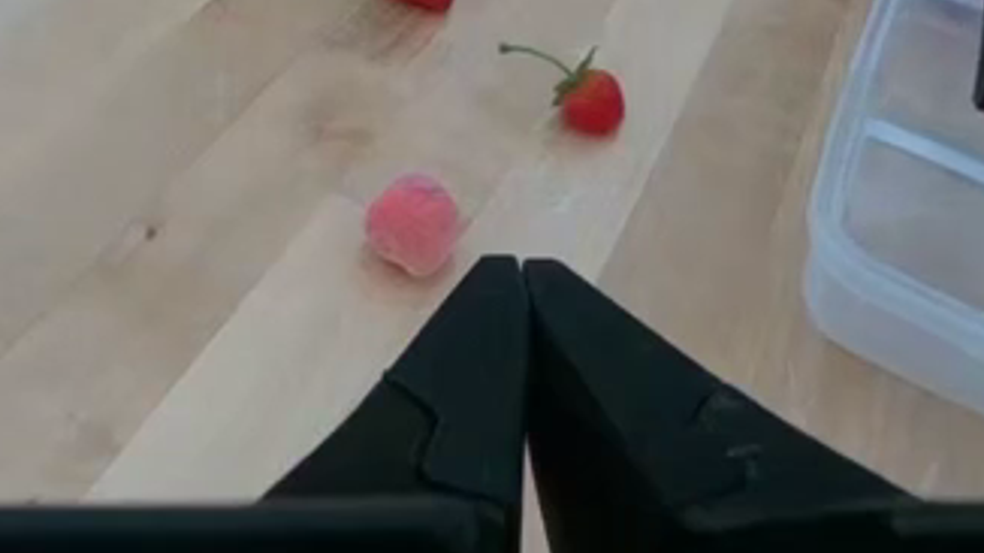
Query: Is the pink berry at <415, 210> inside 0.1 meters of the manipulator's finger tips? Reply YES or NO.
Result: NO.
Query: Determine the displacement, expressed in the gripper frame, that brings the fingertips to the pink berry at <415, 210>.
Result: Left by 0.019 meters, then down by 0.073 meters, then forward by 0.191 meters.
